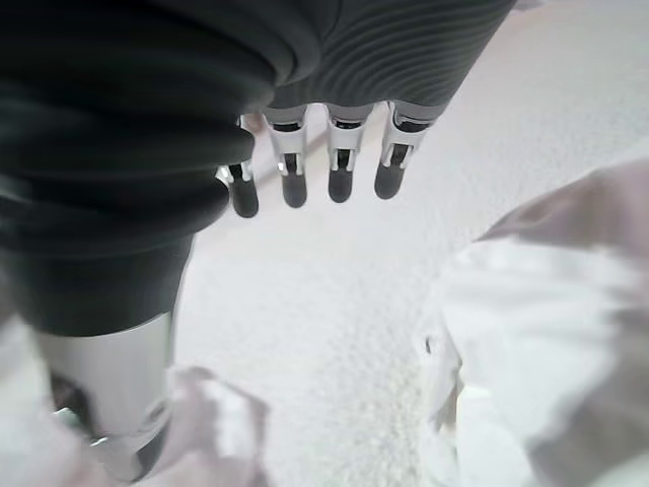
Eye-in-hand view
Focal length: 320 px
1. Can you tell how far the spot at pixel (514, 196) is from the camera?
That's 10.8 in.
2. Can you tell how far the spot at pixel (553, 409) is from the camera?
That's 5.2 in.
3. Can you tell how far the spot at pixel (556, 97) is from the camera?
That's 14.1 in.
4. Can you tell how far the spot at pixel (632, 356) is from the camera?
That's 5.2 in.
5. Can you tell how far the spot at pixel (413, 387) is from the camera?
That's 8.0 in.
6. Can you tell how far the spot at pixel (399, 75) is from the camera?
That's 3.3 in.
